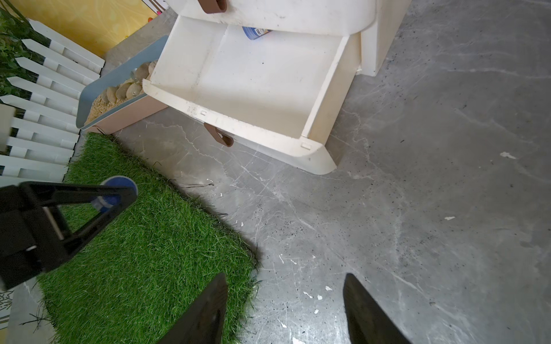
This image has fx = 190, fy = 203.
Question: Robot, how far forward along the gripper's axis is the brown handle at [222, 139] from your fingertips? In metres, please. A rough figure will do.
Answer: Roughly 0.18 m ahead of the tips.

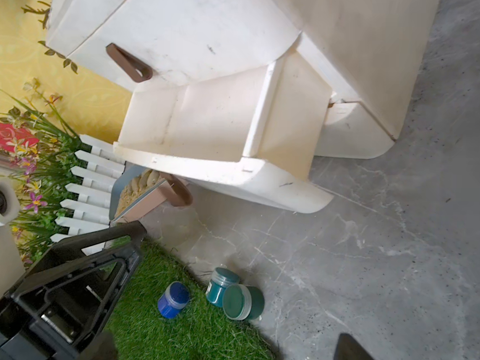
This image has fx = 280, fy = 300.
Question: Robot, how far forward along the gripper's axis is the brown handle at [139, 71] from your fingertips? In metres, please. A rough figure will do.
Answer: Roughly 0.19 m ahead of the tips.

